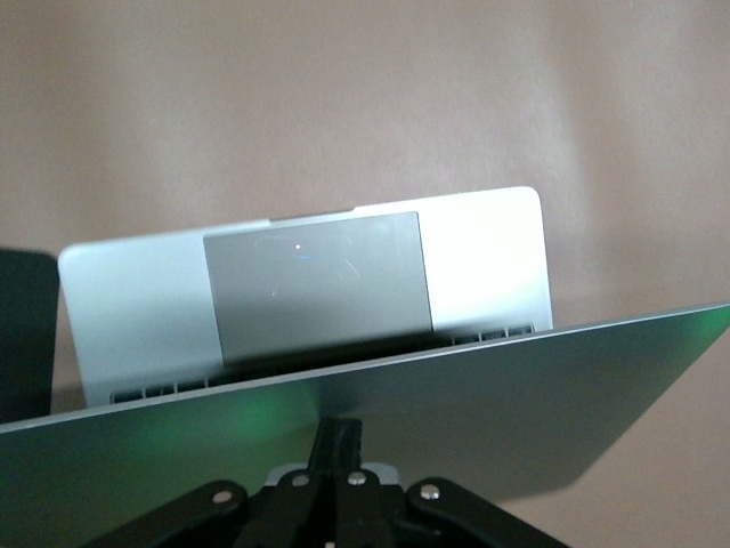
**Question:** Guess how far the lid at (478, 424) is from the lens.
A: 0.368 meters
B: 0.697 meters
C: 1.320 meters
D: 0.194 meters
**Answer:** D: 0.194 meters

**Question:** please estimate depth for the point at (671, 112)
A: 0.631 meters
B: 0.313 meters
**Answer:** B: 0.313 meters

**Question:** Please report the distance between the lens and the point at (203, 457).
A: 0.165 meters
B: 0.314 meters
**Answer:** A: 0.165 meters

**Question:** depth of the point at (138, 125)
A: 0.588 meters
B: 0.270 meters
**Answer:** B: 0.270 meters

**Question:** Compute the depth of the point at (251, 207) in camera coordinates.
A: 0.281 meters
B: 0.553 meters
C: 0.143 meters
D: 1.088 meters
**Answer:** A: 0.281 meters

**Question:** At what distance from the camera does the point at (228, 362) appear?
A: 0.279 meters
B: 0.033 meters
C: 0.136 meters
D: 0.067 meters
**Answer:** A: 0.279 meters

